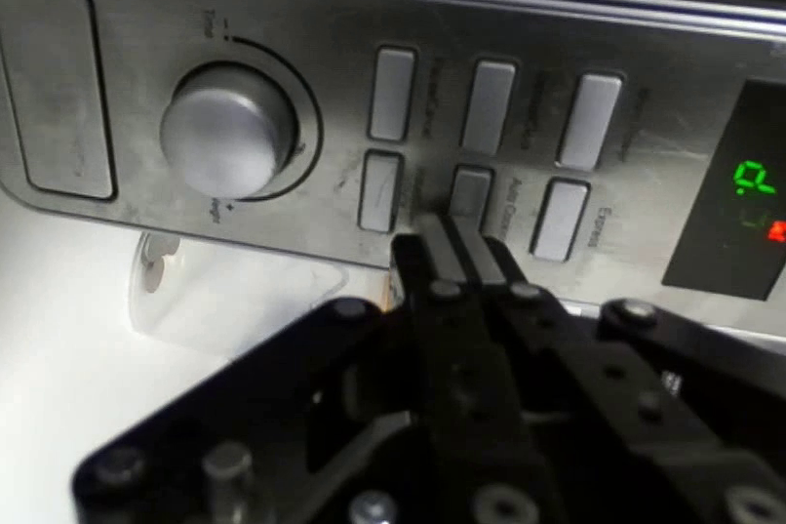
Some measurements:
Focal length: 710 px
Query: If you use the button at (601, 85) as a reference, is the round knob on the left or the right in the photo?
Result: left
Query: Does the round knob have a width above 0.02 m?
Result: yes
